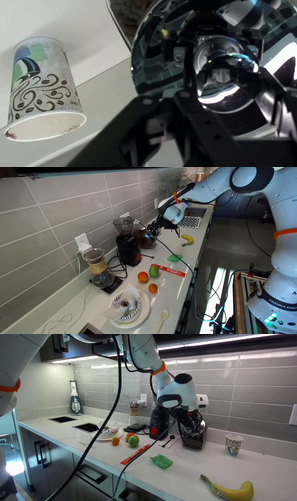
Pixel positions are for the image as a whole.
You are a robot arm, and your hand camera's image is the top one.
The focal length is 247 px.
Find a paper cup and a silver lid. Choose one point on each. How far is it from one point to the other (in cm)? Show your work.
Paper cup: at (41, 87), depth ≈ 28.1 cm
Silver lid: at (221, 24), depth ≈ 17.1 cm
Offset across the image ≈ 19.5 cm
Depth offset = 28.1 - 17.1 = 11.0 cm
Distance = √(offset across the image² + depth offset²) = √(19.5² + 11.0²) = 22.4 cm
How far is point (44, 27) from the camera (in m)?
0.311
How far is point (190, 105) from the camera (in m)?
0.115
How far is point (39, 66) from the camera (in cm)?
29.6
